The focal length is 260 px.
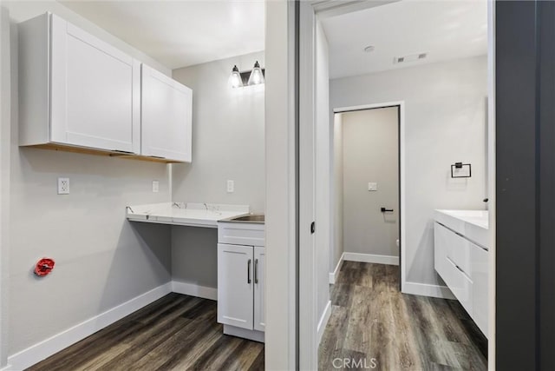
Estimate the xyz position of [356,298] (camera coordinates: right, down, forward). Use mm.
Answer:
(819, 1163, 2652)

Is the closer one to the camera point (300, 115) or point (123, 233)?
point (300, 115)

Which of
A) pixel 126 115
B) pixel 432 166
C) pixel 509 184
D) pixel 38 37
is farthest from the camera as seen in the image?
pixel 432 166

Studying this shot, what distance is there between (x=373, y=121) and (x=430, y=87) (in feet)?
4.08

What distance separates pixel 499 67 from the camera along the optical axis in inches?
37.5

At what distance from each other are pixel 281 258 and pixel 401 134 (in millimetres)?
2250

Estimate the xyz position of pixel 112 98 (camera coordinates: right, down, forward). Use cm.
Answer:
(-124, -65, 192)

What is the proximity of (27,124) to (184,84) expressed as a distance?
154cm

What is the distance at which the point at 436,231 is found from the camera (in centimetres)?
262

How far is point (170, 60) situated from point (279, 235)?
236 centimetres

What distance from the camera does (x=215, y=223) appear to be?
2.04m

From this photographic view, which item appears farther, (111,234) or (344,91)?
(344,91)

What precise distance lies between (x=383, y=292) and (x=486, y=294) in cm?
143

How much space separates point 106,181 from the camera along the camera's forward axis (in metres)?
2.19

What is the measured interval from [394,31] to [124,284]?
3239 millimetres

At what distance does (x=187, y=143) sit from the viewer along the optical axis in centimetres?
265

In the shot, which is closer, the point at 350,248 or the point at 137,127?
the point at 137,127

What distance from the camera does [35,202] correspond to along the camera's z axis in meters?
1.72

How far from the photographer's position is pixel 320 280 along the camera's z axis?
1977 millimetres

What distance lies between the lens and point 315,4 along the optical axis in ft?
4.42

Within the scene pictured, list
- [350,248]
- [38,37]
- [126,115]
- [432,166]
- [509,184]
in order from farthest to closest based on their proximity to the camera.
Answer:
[350,248] > [432,166] > [126,115] > [38,37] > [509,184]

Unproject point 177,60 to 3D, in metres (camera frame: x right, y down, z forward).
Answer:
(-1.04, -1.30, 2.68)

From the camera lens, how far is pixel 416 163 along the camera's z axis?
2787mm
